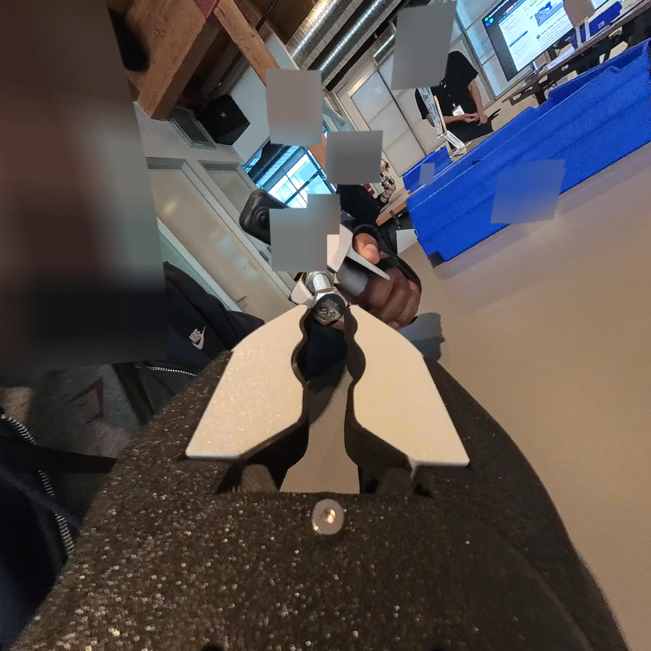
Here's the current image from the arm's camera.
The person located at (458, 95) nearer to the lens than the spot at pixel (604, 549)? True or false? False
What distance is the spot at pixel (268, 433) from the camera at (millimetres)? 68 millimetres
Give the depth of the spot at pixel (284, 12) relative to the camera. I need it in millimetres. 3473 millimetres
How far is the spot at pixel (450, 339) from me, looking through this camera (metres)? 0.277 metres
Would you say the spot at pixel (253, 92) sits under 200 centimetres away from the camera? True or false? False
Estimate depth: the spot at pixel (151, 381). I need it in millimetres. 287 millimetres
